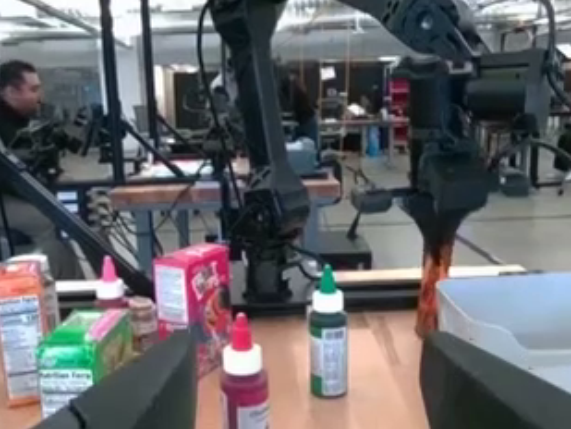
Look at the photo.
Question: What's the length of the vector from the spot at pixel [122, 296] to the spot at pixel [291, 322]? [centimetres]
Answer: approximately 22.8 centimetres

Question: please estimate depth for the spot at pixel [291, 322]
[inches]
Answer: approximately 29.0 inches

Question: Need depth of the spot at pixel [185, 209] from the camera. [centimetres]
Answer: approximately 206.0 centimetres

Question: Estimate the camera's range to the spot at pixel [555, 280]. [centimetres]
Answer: approximately 62.6 centimetres

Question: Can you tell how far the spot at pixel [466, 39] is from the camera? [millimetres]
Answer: approximately 596 millimetres

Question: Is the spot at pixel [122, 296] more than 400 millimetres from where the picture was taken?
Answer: yep

